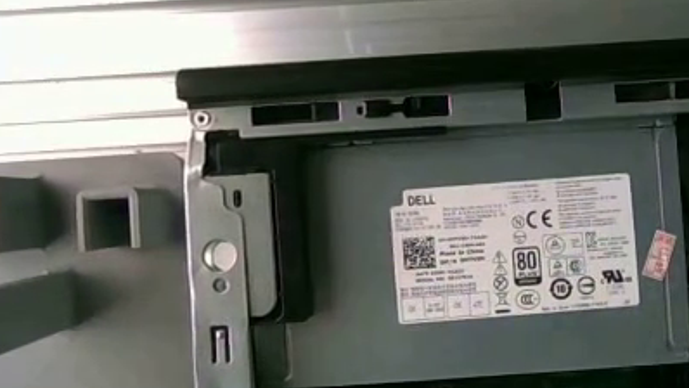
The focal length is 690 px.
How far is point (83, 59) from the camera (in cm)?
37.7
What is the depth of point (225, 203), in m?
0.21
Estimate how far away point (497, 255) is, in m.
0.22
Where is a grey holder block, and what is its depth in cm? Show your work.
Pixel: (115, 217)
Edge pixels: (76, 220), (173, 216)
Size in the image = sqrt((173 - 76)^2 + (220 - 216)^2) = 97 px
True size ≈ 4.8 cm
Distance = focal length * true size / size in the image = 690 * 4.8 / 97 = 34.1 cm
